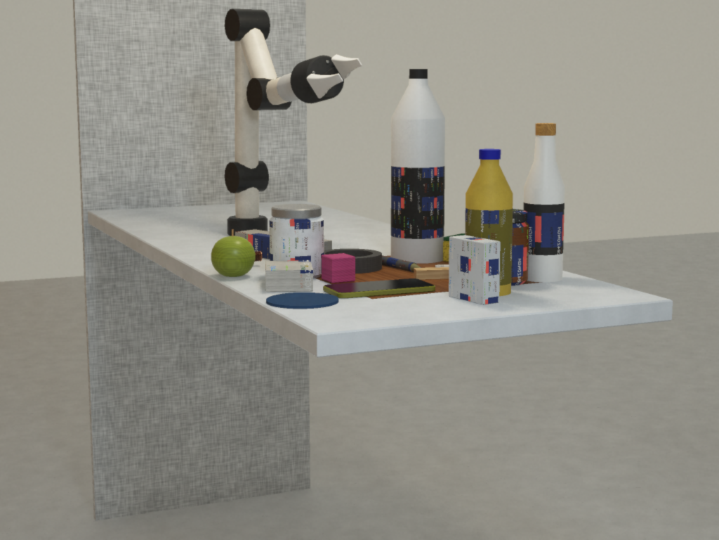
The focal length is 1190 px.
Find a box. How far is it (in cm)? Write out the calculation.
Position in the image: (288, 275)
Edges: (265, 275), (312, 275)
Size in pixels = 312 - 265 = 47 px
True size ≈ 6.6 cm
Distance = focal length * true size / size in pixels = 1190 * 6.6 / 47 = 167.1 cm
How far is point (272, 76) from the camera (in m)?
2.158
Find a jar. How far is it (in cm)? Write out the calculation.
Position in the image: (297, 234)
Edges: (269, 241), (323, 241)
Size in pixels = 323 - 269 = 54 px
True size ≈ 8.0 cm
Distance = focal length * true size / size in pixels = 1190 * 8.0 / 54 = 176.3 cm
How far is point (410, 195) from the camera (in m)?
1.912
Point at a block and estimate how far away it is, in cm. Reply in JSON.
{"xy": [431, 273], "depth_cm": 178.0}
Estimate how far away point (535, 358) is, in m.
4.358
